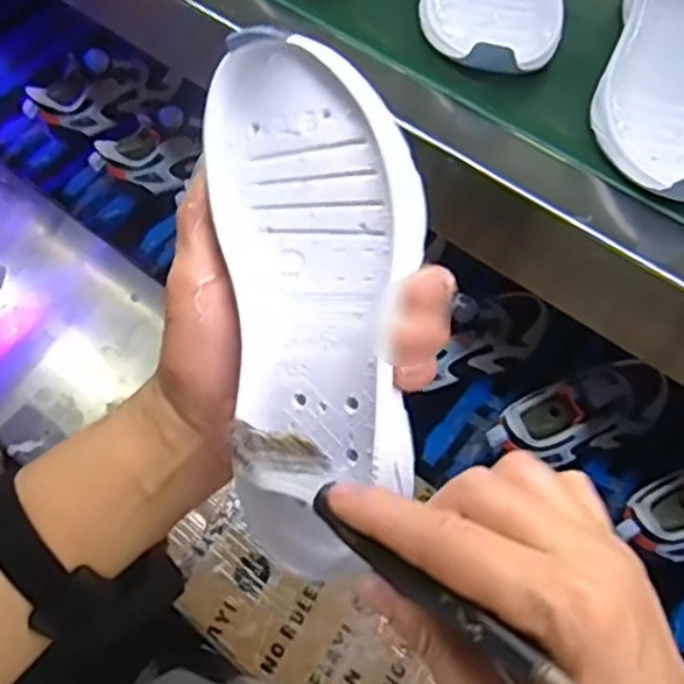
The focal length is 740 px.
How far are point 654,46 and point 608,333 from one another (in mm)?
393

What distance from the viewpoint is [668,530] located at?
66.0cm

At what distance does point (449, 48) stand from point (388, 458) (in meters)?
0.27

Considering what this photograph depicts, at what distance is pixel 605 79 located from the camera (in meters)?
0.43

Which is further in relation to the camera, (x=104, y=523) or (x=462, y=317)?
(x=462, y=317)

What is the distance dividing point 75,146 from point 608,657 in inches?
33.52

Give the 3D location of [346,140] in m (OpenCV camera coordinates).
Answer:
(0.002, -0.079, 0.289)

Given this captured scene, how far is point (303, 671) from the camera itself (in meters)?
0.63

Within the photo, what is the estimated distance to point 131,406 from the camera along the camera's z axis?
1.132ft

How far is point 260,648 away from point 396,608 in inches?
16.88

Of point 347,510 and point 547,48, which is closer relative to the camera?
point 347,510

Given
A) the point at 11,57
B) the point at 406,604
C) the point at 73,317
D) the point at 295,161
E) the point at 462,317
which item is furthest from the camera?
the point at 11,57

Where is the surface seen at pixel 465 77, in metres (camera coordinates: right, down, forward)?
(0.075, -0.162, 0.450)

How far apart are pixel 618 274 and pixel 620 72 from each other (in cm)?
36.5

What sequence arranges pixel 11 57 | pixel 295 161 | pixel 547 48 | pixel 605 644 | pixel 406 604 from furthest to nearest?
pixel 11 57 → pixel 547 48 → pixel 295 161 → pixel 406 604 → pixel 605 644

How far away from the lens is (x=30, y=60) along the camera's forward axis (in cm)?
96.3

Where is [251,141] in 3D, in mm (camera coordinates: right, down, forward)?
(-38, -83, 304)

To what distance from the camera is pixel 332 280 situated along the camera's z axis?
0.31 meters

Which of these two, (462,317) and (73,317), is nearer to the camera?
(462,317)

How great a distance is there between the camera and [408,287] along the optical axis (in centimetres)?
28.8

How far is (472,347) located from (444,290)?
460mm

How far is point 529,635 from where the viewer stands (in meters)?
0.22

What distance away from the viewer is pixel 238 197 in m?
0.31
